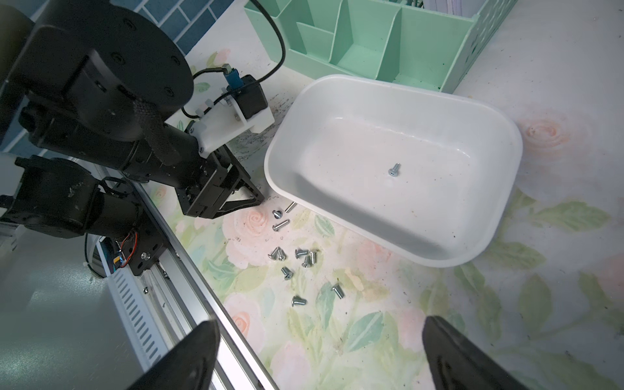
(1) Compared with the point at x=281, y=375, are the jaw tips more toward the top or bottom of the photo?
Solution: Top
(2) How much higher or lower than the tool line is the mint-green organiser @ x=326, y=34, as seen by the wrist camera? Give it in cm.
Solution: Up 14.7 centimetres
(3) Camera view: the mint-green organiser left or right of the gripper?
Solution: Right
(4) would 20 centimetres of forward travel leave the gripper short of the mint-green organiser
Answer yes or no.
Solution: Yes
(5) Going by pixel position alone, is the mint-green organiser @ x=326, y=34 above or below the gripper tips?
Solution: Above
